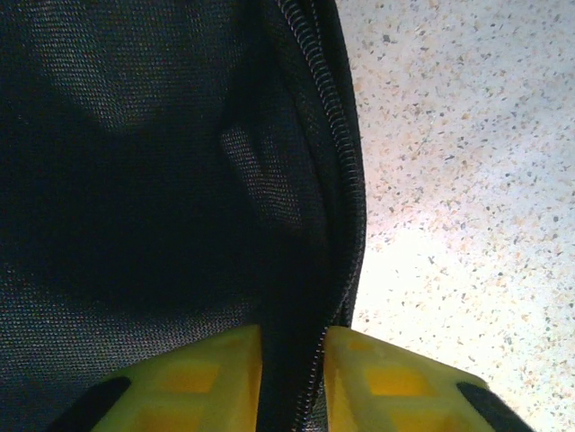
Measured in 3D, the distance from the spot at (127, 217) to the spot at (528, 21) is 22 centimetres.
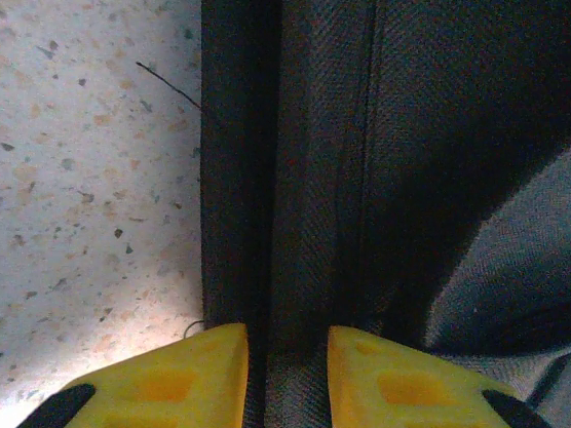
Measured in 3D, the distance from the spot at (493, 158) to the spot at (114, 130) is 9 centimetres.
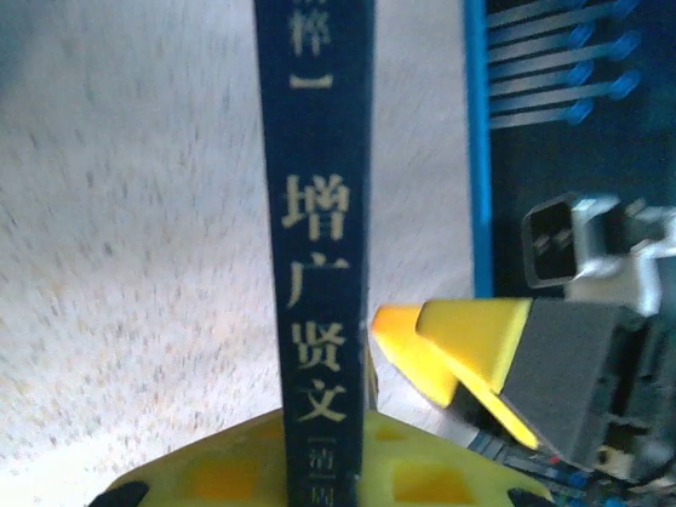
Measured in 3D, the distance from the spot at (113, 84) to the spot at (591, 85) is 47 centimetres.
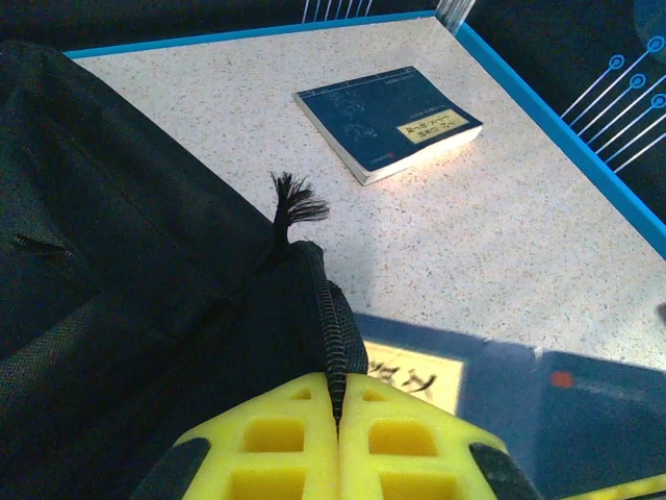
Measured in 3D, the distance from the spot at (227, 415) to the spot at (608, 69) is 66 centimetres.
